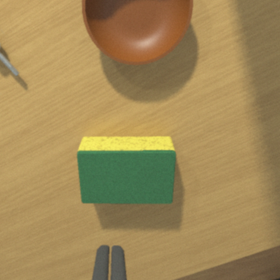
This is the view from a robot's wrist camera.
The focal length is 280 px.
fingertips to the sponge at pixel [126, 170], forward component along the approach axis only? In mm, please. Leave out the unit.
=> 182
Determine how far the end effector tips are from the bowl at pixel [137, 4]. In mm, please. Leave out the unit.
=> 234
Left of the end effector or right of it, where's the sponge at pixel [126, 170]?
=> right
